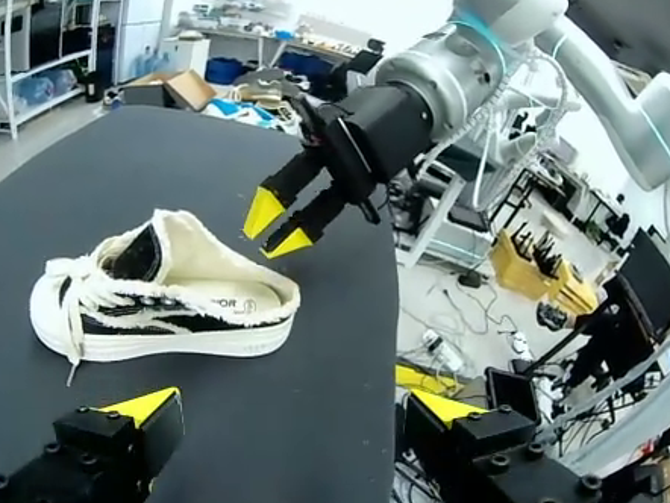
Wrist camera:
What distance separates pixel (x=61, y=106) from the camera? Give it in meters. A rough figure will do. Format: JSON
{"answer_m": 2.2}
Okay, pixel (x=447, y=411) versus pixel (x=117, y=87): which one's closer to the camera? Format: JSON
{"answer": "pixel (x=447, y=411)"}
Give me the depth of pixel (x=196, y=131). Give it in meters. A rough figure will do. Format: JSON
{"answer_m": 0.6}
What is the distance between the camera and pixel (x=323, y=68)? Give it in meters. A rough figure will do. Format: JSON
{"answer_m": 3.7}
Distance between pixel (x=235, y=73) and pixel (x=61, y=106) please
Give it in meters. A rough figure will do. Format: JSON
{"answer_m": 2.3}
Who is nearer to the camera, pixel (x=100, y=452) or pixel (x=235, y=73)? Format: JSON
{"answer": "pixel (x=100, y=452)"}
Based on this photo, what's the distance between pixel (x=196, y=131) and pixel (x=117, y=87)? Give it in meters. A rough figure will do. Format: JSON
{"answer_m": 3.7}
